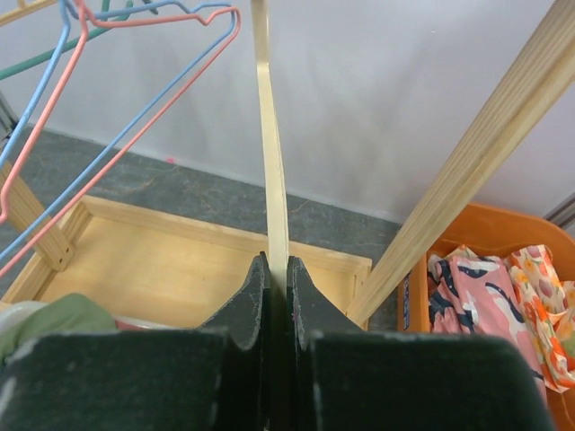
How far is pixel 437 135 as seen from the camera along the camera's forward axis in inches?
23.30

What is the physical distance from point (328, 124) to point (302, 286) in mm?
560

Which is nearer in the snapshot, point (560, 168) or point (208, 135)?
point (560, 168)

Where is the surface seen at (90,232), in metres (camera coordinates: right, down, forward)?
(-0.375, 0.030, 0.667)

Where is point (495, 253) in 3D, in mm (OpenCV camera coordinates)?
(411, 73, 682)

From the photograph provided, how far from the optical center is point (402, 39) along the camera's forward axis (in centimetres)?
48.7

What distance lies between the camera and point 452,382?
32 mm

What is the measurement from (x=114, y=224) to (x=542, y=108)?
686 millimetres

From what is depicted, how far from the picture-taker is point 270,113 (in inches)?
6.34

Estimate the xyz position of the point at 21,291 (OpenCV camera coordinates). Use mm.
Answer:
(-418, 119, 548)

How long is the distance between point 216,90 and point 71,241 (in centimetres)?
38.3

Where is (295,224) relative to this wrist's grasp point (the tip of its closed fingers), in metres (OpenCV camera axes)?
(0.021, -0.004, 0.591)

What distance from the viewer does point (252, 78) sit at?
0.597m

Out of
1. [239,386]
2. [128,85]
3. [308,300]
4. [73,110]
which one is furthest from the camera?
[73,110]

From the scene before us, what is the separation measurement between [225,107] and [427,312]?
49.1 centimetres

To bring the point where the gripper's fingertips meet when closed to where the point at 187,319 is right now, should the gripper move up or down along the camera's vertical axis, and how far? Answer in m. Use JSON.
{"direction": "down", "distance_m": 0.154}

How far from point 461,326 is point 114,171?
28.97 inches

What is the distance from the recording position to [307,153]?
2.289 ft

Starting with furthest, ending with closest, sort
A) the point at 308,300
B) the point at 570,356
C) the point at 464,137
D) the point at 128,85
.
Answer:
1. the point at 128,85
2. the point at 570,356
3. the point at 464,137
4. the point at 308,300

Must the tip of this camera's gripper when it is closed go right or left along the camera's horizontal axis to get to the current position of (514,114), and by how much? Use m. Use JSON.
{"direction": "right", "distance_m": 0.151}

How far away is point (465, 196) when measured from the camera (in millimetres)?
286

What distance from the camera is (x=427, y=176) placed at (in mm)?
667

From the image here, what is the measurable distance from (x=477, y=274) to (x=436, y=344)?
642 mm

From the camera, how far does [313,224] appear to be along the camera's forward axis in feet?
2.446

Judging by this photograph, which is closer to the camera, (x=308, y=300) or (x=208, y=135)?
(x=308, y=300)

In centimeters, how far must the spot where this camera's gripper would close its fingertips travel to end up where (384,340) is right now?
11.6

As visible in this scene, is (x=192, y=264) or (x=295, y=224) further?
(x=295, y=224)
